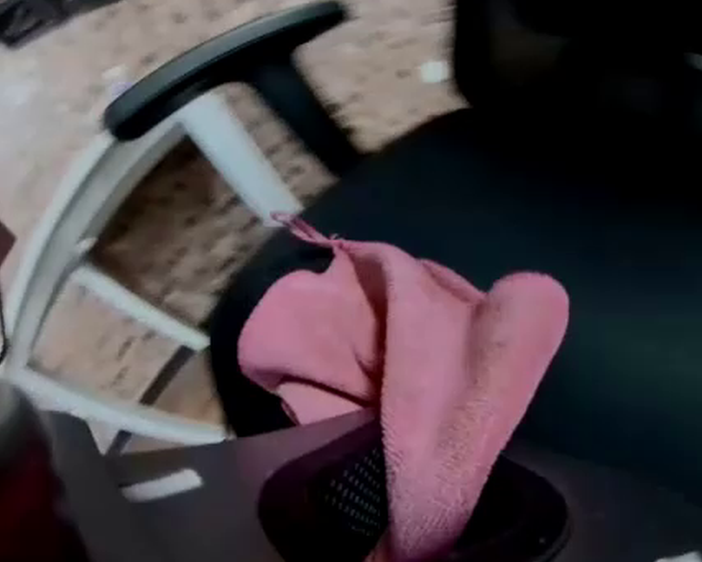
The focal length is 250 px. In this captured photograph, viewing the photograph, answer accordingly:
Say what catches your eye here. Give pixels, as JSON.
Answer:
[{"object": "pink cloth", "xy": [423, 340]}, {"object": "seat", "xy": [668, 283]}]

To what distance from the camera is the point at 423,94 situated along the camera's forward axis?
0.950 m

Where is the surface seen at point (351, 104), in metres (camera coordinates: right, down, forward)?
(-0.036, -0.705, 0.900)

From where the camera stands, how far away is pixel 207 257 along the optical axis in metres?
0.997

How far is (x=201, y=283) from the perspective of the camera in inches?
40.97

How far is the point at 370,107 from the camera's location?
0.929m

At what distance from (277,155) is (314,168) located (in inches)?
6.31

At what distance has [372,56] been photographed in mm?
801

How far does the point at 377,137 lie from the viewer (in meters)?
1.017

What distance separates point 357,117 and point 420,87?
0.329 meters

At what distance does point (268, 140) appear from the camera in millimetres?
882

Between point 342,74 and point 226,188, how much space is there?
60.0 centimetres

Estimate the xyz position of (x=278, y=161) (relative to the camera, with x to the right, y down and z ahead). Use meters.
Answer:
(-0.294, -0.452, 0.938)

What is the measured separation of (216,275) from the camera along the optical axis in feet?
3.441
